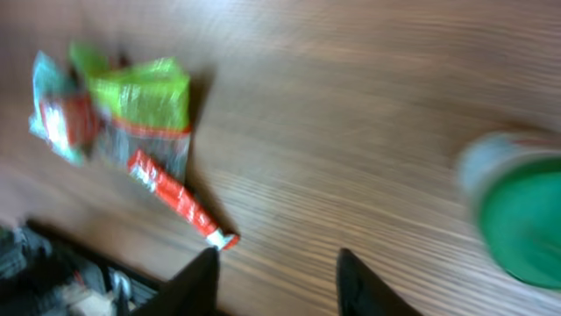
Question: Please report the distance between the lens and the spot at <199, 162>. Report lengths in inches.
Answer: ~12.6 inches

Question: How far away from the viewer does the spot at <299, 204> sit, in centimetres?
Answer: ~28.6 centimetres

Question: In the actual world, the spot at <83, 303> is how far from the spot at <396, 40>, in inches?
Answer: ~26.6 inches

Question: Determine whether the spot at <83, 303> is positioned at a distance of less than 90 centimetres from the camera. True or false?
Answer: true

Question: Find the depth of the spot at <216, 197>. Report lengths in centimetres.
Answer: ~32.9 centimetres

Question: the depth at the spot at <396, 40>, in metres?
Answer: ~0.205 metres

